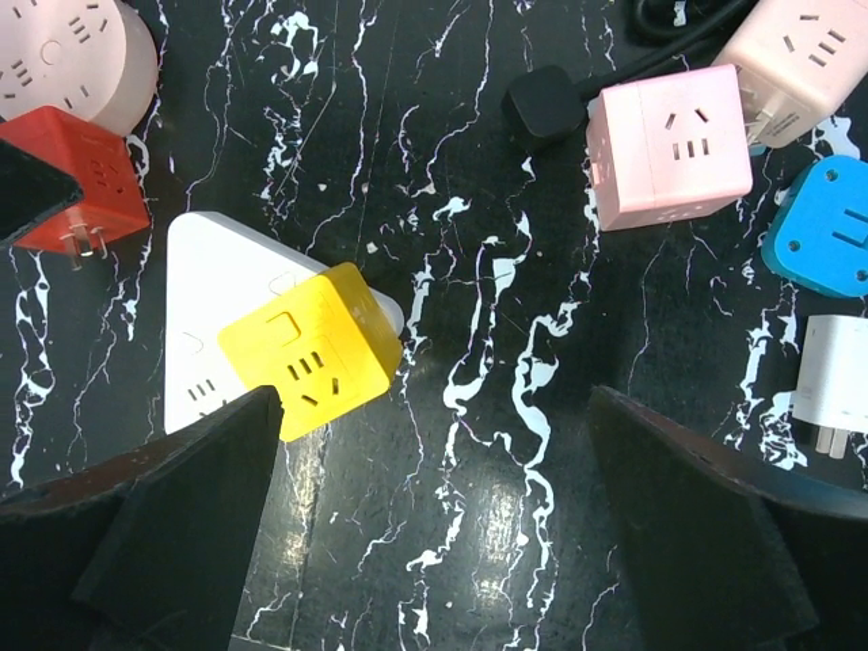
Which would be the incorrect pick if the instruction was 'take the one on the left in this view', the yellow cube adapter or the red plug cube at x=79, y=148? The yellow cube adapter
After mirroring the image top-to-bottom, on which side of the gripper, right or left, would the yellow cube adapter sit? Left
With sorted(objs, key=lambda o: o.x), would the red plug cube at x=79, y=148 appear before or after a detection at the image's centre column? Before
